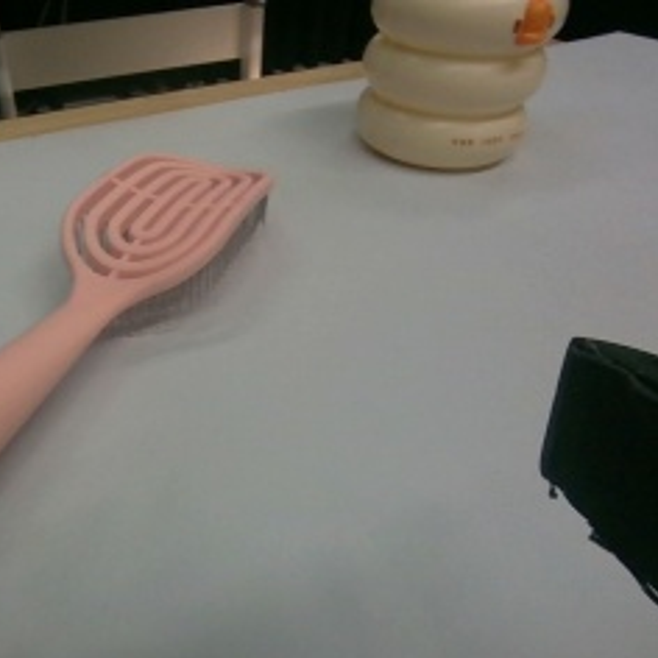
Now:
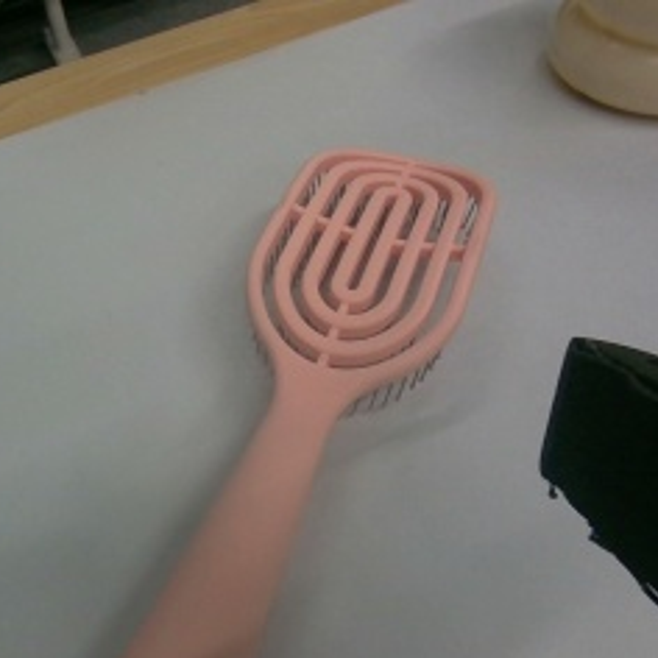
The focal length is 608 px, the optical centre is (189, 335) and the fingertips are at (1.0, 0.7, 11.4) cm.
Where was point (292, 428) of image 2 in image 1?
[75, 314]
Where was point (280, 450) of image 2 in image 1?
[58, 324]
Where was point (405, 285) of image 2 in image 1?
[187, 227]
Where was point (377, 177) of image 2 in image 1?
[187, 171]
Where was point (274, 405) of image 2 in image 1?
[66, 303]
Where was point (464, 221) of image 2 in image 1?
[243, 193]
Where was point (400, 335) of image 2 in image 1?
[176, 256]
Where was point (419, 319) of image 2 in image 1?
[193, 246]
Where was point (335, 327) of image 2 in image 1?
[127, 253]
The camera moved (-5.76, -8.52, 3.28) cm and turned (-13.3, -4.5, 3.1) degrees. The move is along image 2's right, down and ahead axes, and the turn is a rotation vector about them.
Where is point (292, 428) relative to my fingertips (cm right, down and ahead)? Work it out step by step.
Same point in image 1: (75, 314)
Lens distortion: small
Corrected for the turn = (75, 314) rotated by (13.3, 4.5, -3.1) degrees = (116, 175)
Shift in y = 175 − 428 = -253 px
Pixels from centre = 175 − 335 = -160 px
Depth = (focal length × move down − pixels from centre × move ahead) / shift = (608 × (-8.52) − (-160) × 3.28) / (-253) = (-5180.16 − (-524.8)) / (-253) = -4655.36 / (-253) = 18.4 cm
Right of the camera = (x − centre x) × depth / focal length = (292 − 189) × 18.4 / 608 = 3.1 cm
Down from the camera = (y − centre y) × depth / focal length = (428 − 335) × 18.4 / 608 = 2.8 cm
From the fingertips = (right, down, depth) − fingertips = (3.1, 2.8, 18.4) − (1.0, 0.7, 11.4) = (2.1, 2.1, 7.0) cm
If I closed now, would that point be between the fingertips? no
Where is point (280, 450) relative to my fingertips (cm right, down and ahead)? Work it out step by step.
Same point in image 1: (58, 324)
Lens distortion: small
Corrected for the turn = (58, 324) rotated by (13.3, 4.5, -3.1) degrees = (100, 187)
Shift in y = 187 − 450 = -263 px
Pixels from centre = 187 − 335 = -148 px
Depth = (focal length × move down − pixels from centre × move ahead) / shift = (608 × (-8.52) − (-148) × 3.28) / (-263) = (-5180.16 − (-485.44)) / (-263) = -4694.72 / (-263) = 17.9 cm
Right of the camera = (x − centre x) × depth / focal length = (280 − 189) × 17.9 / 608 = 2.7 cm
Down from the camera = (y − centre y) × depth / focal length = (450 − 335) × 17.9 / 608 = 3.4 cm
From the fingertips = (right, down, depth) − fingertips = (2.7, 3.4, 17.9) − (1.0, 0.7, 11.4) = (1.7, 2.7, 6.5) cm
If I closed now, would that point be between the fingertips? no
